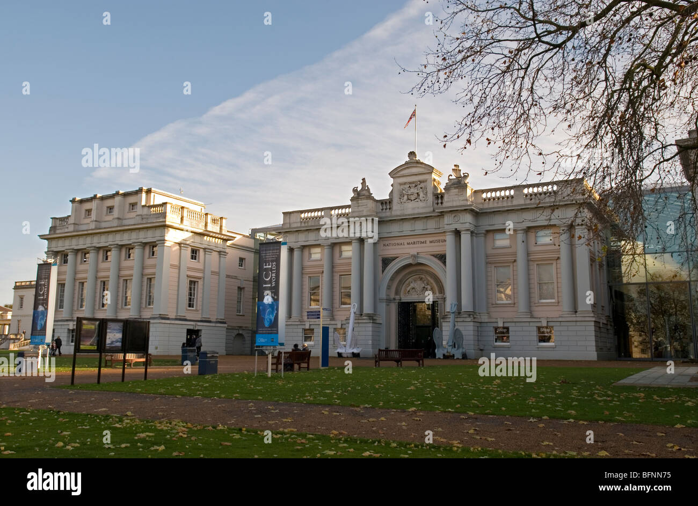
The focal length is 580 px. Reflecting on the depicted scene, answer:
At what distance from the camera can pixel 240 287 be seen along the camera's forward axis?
2276 inches

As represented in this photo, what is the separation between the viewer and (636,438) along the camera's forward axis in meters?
8.77

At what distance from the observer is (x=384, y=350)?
28.8 metres

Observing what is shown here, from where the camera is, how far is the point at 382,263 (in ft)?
142

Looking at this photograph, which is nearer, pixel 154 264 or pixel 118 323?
pixel 118 323

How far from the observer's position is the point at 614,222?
17328 millimetres

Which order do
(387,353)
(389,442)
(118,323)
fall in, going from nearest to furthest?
(389,442), (118,323), (387,353)

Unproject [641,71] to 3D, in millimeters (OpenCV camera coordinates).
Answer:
(6315, -3925, 12602)

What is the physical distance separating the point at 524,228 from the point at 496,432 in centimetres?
3129

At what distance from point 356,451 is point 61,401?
9.25m

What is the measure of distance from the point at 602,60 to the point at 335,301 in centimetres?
3411

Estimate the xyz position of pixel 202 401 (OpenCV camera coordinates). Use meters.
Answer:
(-3.40, 3.44, 13.52)

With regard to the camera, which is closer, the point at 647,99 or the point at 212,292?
the point at 647,99

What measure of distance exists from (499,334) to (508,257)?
206 inches

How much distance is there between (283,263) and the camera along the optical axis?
2150 centimetres

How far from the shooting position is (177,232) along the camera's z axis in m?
50.6

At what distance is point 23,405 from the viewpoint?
42.6ft

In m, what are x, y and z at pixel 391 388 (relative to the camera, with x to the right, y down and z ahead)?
(1.22, 3.88, 16.77)

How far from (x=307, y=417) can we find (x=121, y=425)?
130 inches

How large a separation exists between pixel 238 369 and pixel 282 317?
24.7ft

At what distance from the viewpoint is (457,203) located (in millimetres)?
40156
